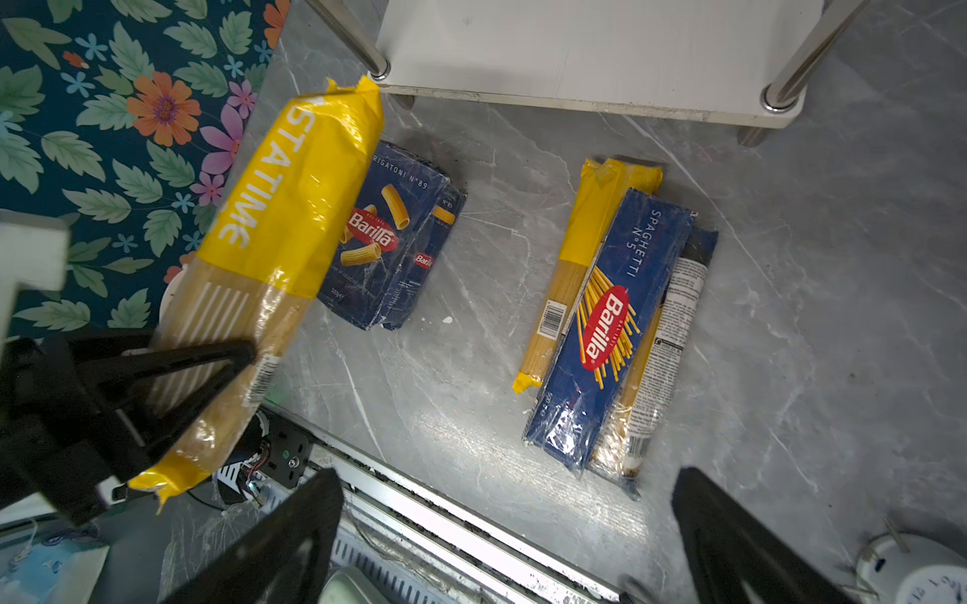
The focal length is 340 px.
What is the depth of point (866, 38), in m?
0.366
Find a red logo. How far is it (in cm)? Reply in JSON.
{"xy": [606, 321], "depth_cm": 33.1}
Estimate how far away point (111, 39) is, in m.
0.490
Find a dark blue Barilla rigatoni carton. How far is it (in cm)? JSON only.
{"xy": [408, 204], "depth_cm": 41.7}
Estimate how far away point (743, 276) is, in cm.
36.5
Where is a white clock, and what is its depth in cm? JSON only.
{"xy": [908, 571], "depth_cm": 26.6}
